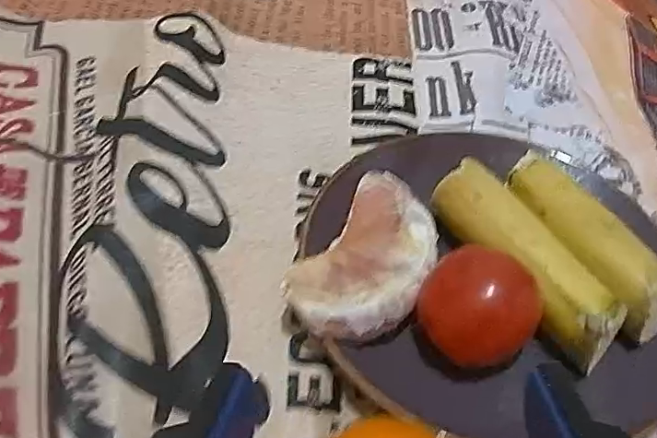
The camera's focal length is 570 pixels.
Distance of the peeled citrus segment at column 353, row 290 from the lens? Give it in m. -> 0.213
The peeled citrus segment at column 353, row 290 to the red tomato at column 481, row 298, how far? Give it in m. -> 0.048
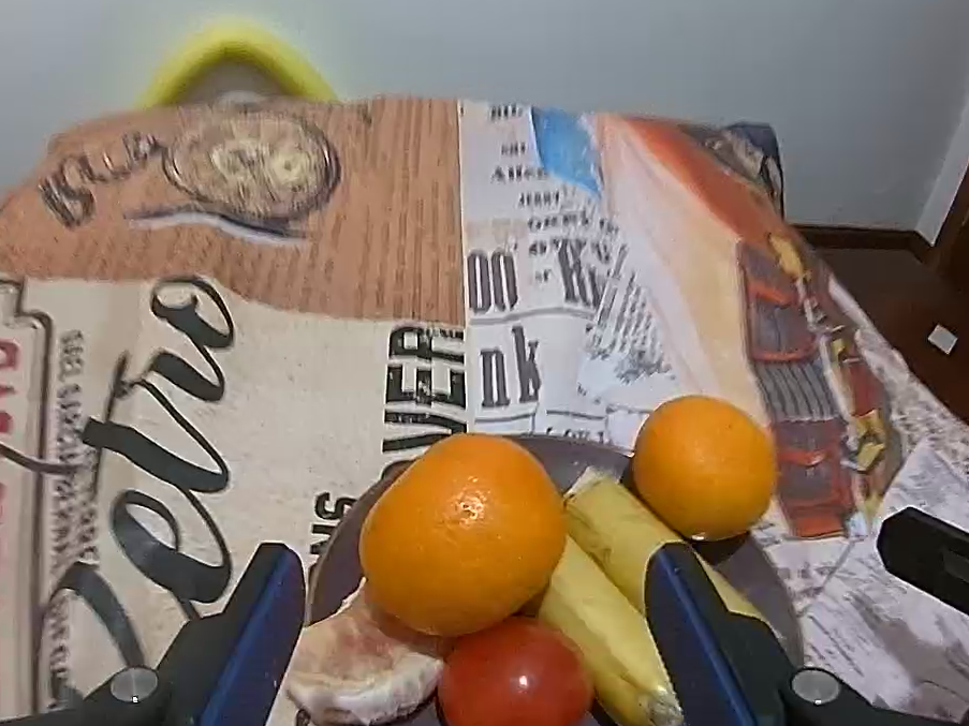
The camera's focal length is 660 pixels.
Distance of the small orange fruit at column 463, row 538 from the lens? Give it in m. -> 0.180
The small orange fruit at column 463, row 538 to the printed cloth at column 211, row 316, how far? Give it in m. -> 0.216
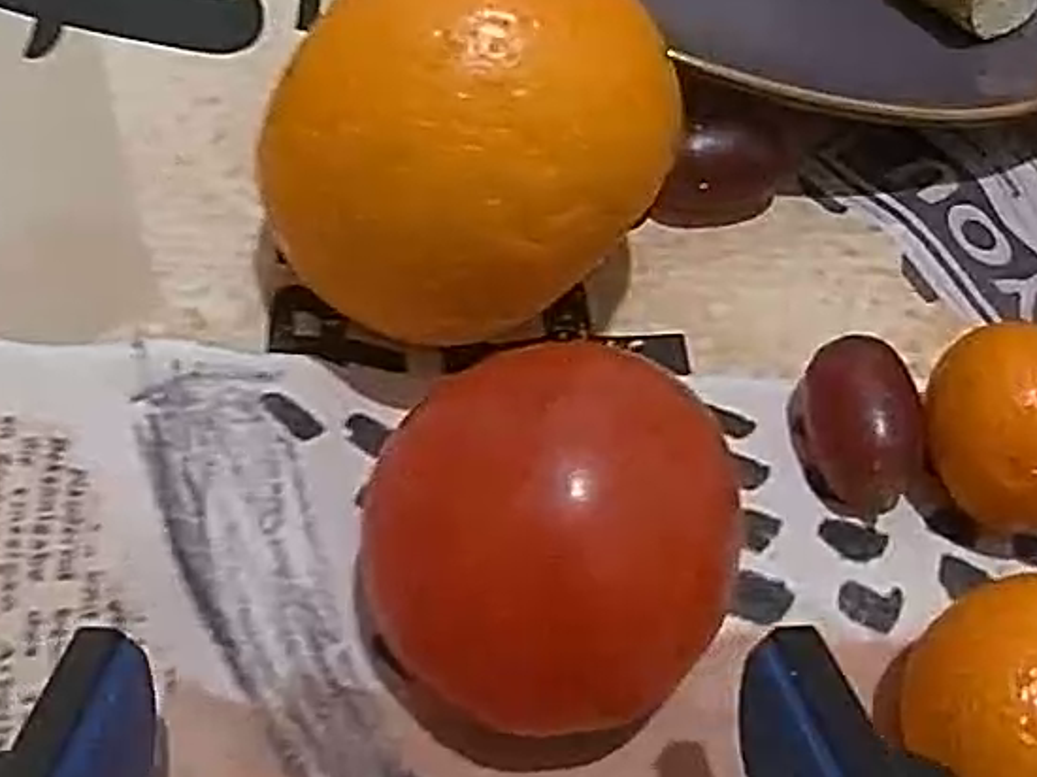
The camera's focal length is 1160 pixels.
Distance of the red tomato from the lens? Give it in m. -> 0.124
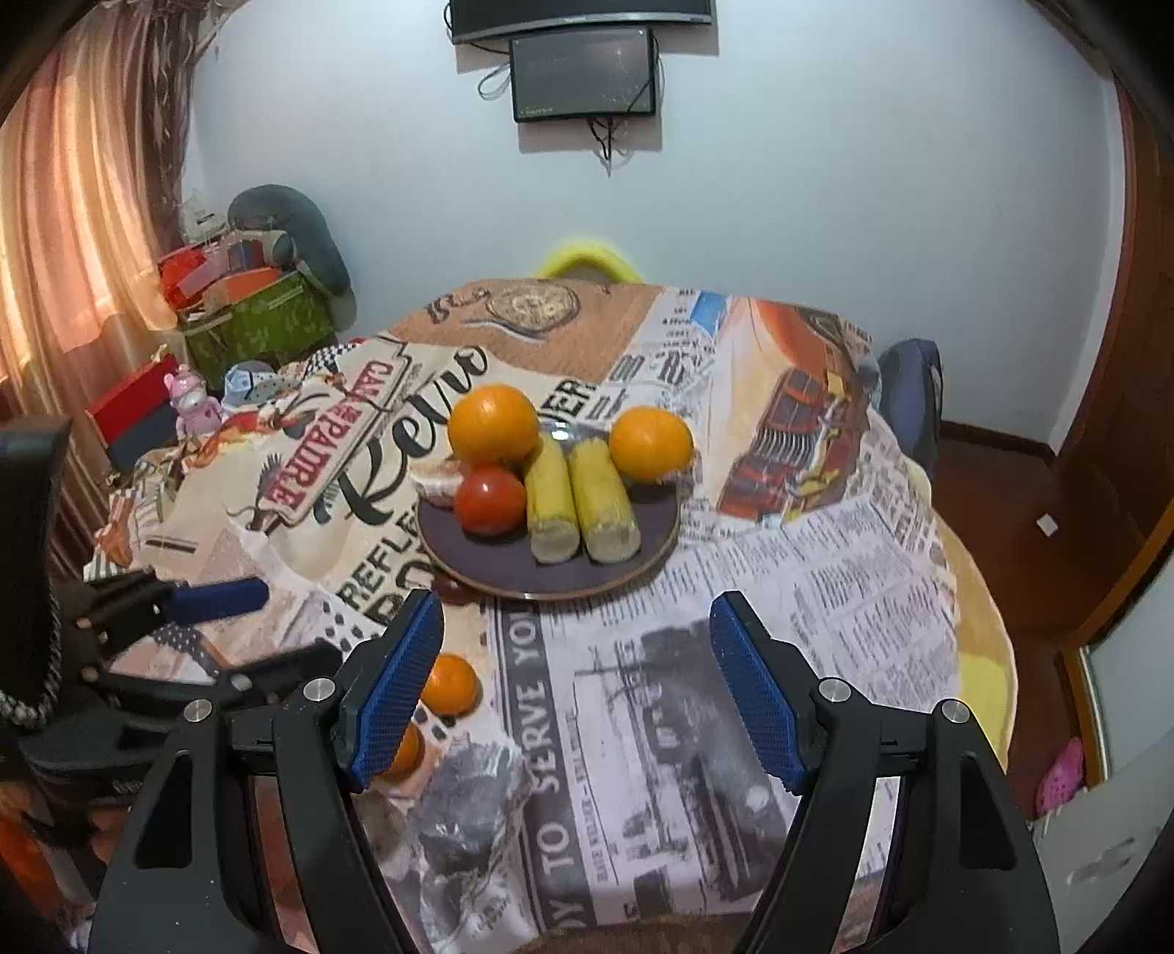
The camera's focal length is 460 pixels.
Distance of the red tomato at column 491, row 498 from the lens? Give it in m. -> 0.296
